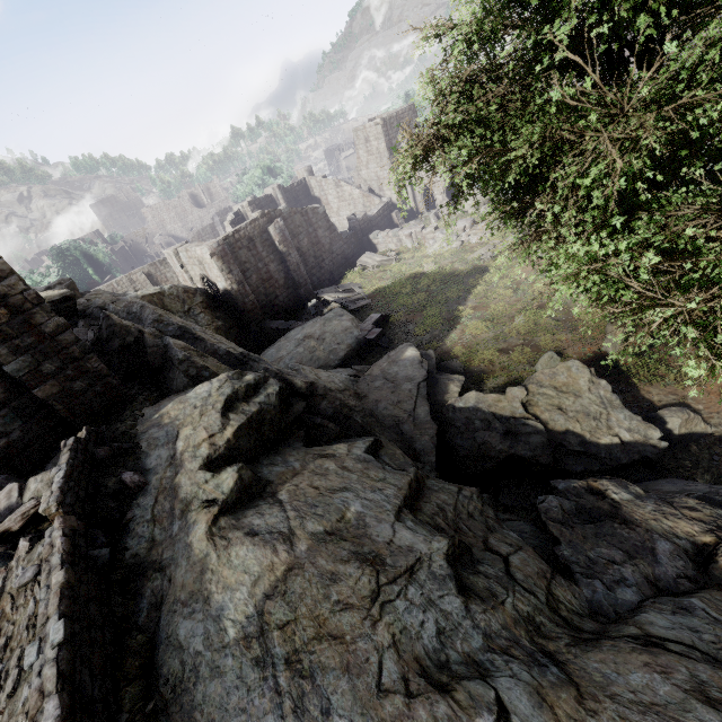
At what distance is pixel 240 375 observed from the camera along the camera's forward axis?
357 inches

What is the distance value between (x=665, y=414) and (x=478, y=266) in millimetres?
14762

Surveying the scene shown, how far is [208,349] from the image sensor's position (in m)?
12.7

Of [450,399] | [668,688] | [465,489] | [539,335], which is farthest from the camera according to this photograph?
[539,335]

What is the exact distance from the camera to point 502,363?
14.5 metres

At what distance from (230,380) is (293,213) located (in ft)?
72.1

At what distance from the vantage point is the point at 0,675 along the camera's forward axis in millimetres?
3605

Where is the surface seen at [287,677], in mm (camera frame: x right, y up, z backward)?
(-707, -3027, -3453)

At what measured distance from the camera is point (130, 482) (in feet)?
20.5

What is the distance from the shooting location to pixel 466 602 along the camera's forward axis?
380 cm

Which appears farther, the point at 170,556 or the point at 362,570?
the point at 170,556

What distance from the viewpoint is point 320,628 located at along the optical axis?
366 cm

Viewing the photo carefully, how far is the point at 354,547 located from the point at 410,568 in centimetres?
70

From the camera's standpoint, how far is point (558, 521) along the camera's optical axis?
556cm

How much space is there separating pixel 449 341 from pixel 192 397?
1216 cm

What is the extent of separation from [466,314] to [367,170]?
29289mm

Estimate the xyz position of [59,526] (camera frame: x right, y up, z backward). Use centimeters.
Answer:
(-410, -225, -491)

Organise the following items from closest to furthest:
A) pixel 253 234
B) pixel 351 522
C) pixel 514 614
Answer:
pixel 514 614
pixel 351 522
pixel 253 234

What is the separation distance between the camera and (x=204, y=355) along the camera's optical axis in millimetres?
10414

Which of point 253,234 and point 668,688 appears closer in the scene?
point 668,688

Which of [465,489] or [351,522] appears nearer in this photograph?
[351,522]

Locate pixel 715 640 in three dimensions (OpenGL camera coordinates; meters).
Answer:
(3.41, -2.68, -3.46)

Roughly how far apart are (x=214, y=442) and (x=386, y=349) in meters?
12.9
